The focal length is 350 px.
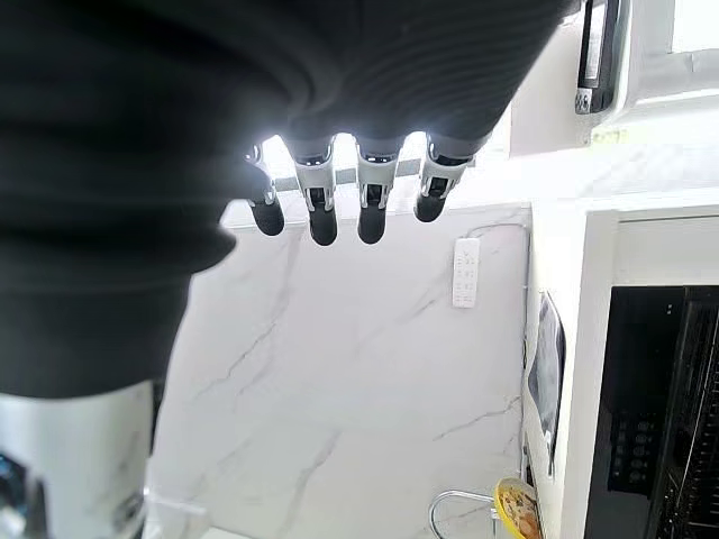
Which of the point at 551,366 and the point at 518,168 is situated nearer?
the point at 551,366

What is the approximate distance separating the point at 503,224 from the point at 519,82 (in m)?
1.059

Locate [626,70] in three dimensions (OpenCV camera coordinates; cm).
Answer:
(39.5, -30.9, 48.9)

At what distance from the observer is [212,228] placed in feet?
0.198

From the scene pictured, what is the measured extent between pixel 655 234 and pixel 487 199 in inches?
21.95

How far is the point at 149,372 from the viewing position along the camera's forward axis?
0.202 feet

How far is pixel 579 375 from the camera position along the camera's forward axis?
547 mm

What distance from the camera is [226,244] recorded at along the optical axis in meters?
0.066

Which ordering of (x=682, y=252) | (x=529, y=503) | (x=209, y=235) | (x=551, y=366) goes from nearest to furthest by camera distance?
(x=209, y=235), (x=682, y=252), (x=551, y=366), (x=529, y=503)

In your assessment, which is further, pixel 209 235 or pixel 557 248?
pixel 557 248

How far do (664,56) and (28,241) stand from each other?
745 mm

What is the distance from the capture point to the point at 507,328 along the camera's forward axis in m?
1.092

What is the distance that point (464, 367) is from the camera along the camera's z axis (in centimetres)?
117.4

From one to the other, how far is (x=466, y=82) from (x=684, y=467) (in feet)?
2.613

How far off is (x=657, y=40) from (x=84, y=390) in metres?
0.745

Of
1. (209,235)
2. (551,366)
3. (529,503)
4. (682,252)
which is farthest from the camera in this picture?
(529,503)

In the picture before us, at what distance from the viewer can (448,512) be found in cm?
132.6

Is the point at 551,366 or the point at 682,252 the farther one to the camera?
the point at 551,366

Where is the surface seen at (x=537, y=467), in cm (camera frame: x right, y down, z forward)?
(44.8, 41.4, 82.3)

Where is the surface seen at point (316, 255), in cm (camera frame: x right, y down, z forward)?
(-10.1, -12.2, 126.7)

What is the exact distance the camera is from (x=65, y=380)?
53 millimetres

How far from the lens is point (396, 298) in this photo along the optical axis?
3.939 feet

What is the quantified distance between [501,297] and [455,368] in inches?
11.32
